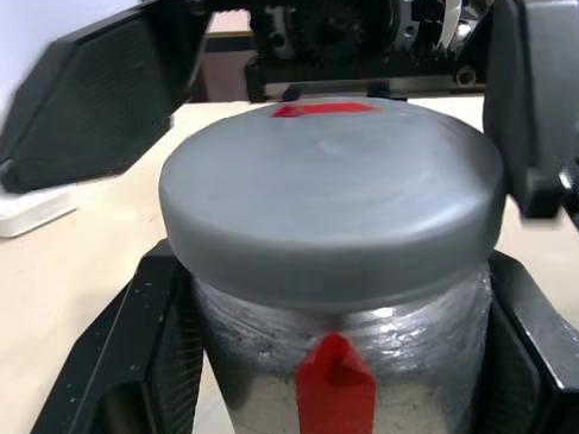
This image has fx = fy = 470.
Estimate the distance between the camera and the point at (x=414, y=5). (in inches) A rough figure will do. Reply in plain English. The distance between the lens and the point at (x=414, y=5) is 5 in.
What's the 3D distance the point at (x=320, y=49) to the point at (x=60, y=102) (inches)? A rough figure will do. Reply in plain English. Between the point at (x=320, y=49) and the point at (x=60, y=102), the distance is 3 in.
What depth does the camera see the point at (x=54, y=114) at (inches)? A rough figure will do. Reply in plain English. Judging by eye, the point at (x=54, y=114) is 3 in from the camera.
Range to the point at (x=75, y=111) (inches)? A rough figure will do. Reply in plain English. In camera coordinates, the point at (x=75, y=111) has a depth of 3 in.
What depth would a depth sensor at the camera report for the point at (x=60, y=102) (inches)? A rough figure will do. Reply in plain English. The camera depth at the point at (x=60, y=102) is 3 in.
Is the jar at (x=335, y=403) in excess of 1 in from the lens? yes
